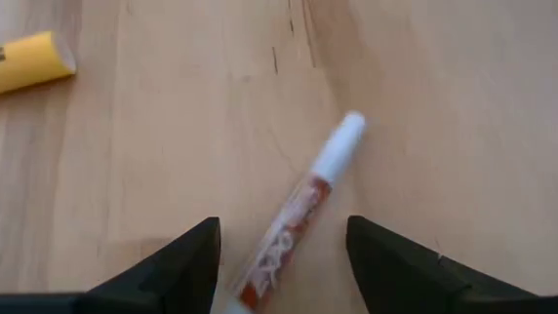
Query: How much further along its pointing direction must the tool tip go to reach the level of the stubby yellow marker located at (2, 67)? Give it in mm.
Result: 41 mm
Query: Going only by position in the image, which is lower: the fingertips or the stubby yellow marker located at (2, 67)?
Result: The fingertips
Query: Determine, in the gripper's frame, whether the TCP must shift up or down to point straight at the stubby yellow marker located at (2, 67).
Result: Up
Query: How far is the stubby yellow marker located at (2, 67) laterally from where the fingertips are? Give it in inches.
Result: Left by 4.6 in
